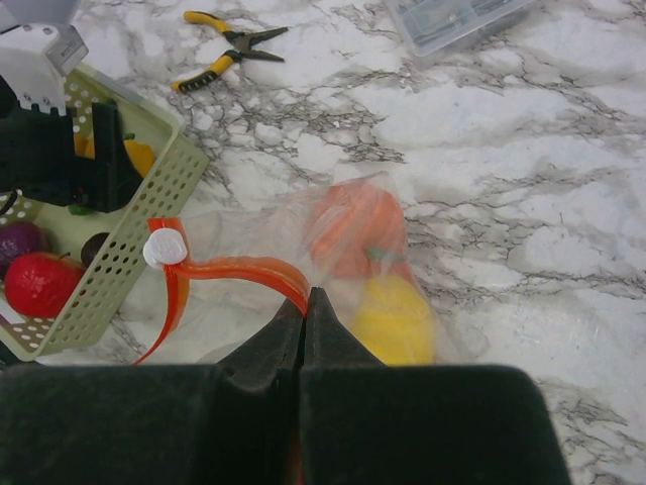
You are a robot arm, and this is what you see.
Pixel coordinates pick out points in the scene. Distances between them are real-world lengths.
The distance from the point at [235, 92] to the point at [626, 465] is 22 inches.
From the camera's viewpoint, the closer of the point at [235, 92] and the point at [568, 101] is the point at [568, 101].
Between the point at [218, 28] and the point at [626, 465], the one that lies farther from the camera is the point at [218, 28].
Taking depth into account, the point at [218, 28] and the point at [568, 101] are 16 inches apart.
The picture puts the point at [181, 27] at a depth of 21 inches.
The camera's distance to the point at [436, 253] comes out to 16 inches.
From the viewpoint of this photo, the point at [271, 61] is 19 inches away.
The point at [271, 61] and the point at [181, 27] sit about 6 inches from each other.
